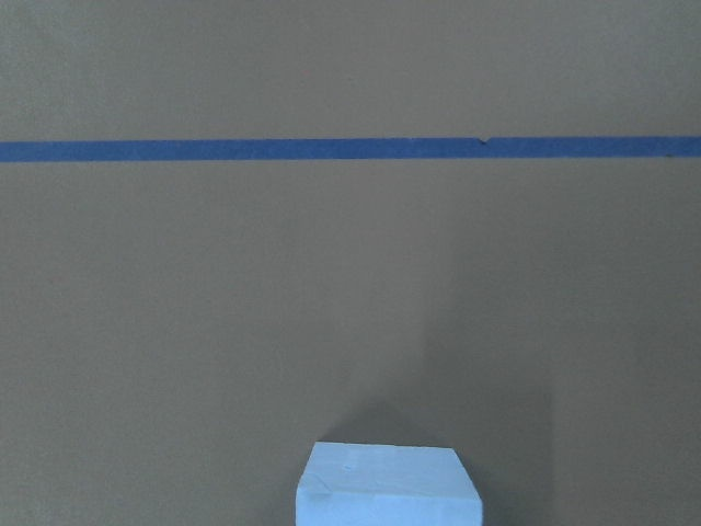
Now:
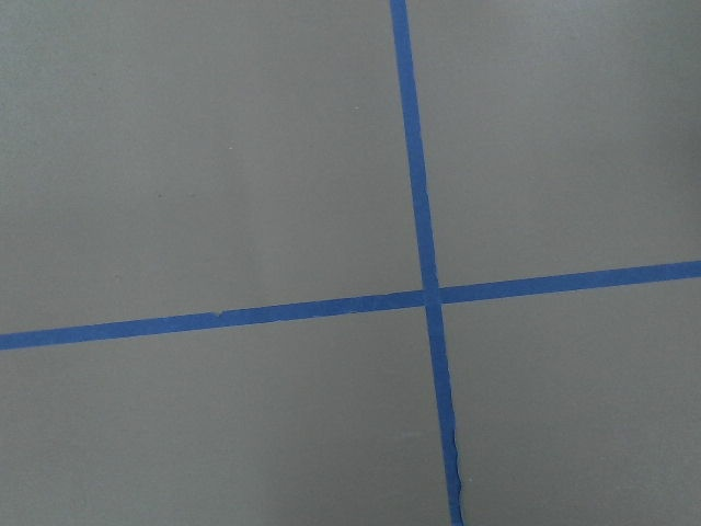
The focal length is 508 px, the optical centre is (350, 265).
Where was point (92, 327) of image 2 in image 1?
[310, 142]
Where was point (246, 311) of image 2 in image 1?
[523, 140]
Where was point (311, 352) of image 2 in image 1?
[608, 201]
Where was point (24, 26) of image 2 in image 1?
out of view
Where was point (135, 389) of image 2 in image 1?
[362, 229]
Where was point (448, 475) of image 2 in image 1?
out of view
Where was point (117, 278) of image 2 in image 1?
[350, 82]
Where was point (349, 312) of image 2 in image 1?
[663, 155]
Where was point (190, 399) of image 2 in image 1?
[436, 249]
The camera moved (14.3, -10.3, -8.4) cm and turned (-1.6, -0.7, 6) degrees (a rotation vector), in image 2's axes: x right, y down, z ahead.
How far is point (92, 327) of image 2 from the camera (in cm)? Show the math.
Same point in image 1: (310, 142)
Lens distortion: small
Without the rotation = (310, 142) rotated by (1.6, 0.7, -6) degrees = (303, 132)
Parallax in x = 303 − 92 = 211 px
Pixels from centre = 303 − 350 = -47 px
Depth = (focal length × move right − pixels from centre × move ahead) ÷ parallax = (508 × 14.3 − (-47) × (-8.4)) ÷ 211 = (7264.4 − 394.8) ÷ 211 = 6869.6 ÷ 211 = 32.6 cm
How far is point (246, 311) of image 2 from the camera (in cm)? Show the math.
Same point in image 1: (523, 140)
Lens distortion: small
Without the rotation = (523, 140) rotated by (1.6, 0.7, -6) degrees = (516, 106)
Parallax in x = 516 − 246 = 270 px
Pixels from centre = 516 − 350 = 166 px
Depth = (focal length × move right − pixels from centre × move ahead) ÷ parallax = (508 × 14.3 − 166 × (-8.4)) ÷ 270 = (7264.4 − (-1394.4)) ÷ 270 = 8658.8 ÷ 270 = 32.1 cm
